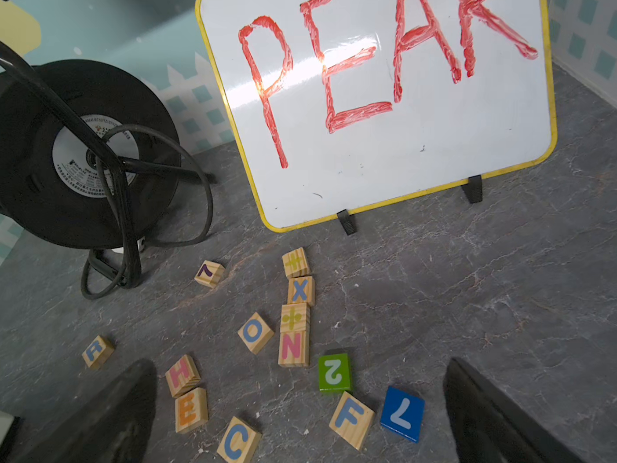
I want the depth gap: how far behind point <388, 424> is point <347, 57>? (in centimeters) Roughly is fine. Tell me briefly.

by 8 cm

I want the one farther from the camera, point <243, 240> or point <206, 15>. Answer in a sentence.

That's point <243, 240>.

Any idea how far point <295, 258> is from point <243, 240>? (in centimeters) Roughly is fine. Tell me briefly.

Looks like 11 cm.

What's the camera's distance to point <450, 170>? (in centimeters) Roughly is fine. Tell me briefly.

36 cm.

